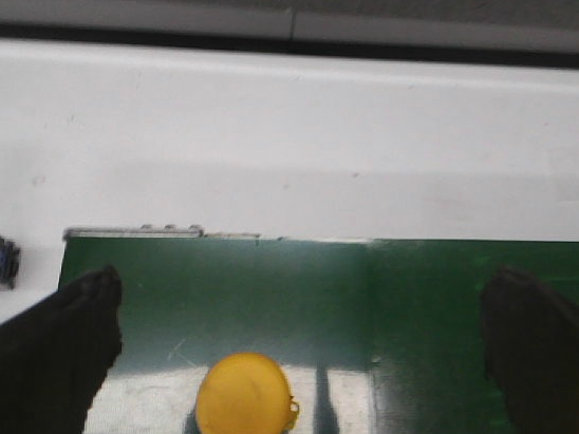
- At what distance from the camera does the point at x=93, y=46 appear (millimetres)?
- Approximately 416 mm
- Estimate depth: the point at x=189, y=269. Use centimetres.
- Approximately 29.4 cm
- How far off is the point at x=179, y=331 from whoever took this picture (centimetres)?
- Approximately 28.4 cm
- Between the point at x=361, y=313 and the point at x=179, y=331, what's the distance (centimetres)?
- Approximately 10.0 cm
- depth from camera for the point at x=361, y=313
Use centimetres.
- Approximately 29.2 cm
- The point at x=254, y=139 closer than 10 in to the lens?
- Nope
